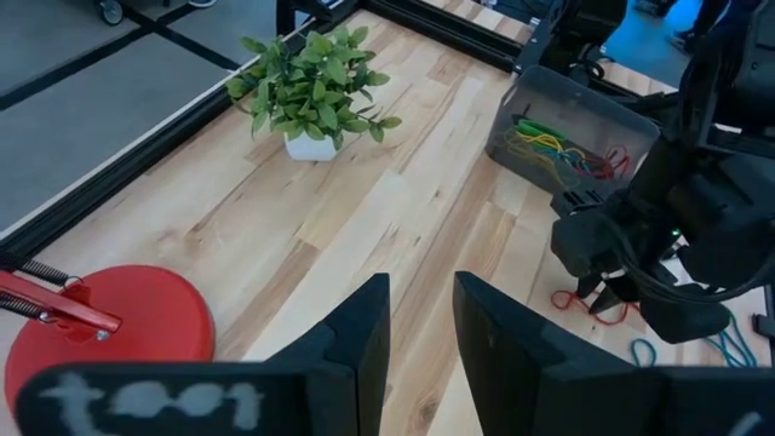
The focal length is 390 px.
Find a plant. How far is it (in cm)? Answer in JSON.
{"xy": [305, 84], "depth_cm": 38.8}
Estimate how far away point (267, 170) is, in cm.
47.8
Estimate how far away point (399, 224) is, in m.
0.47
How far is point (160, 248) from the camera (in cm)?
39.9
